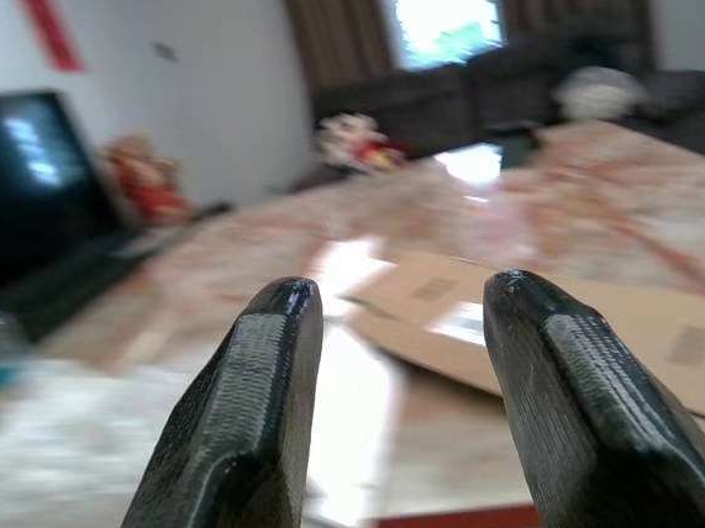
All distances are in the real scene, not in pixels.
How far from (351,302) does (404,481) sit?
0.20m

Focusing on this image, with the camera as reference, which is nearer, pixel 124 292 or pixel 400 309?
pixel 400 309

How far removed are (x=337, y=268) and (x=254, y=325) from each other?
0.45 metres

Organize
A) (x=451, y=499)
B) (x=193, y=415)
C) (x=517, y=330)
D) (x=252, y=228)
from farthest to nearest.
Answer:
(x=252, y=228) > (x=451, y=499) > (x=517, y=330) > (x=193, y=415)

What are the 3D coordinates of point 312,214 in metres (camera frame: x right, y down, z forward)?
(-0.066, -0.084, 0.853)

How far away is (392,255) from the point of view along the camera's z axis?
0.53 metres

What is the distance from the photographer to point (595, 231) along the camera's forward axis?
1.544 ft

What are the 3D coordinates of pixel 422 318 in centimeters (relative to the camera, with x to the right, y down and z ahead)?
(5.3, 4.1, 37.5)

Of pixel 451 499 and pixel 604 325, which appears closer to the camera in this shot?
pixel 604 325

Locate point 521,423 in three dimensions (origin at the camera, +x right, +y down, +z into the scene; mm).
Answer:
(28, 26, 82)

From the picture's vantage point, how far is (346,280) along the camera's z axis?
1.593 ft

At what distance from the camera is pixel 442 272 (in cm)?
44.5

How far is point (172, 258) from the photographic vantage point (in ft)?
2.80

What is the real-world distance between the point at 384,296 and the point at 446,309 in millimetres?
64

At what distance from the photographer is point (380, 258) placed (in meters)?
0.53

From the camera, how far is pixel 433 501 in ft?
0.79

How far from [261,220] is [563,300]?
868 millimetres

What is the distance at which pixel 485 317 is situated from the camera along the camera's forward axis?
0.10m

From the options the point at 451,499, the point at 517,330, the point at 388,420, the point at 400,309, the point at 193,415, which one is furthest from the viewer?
the point at 400,309

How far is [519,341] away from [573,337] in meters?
0.01

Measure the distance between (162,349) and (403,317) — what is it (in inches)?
9.85

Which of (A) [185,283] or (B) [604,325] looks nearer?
(B) [604,325]

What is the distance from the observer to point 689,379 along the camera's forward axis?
0.796 feet
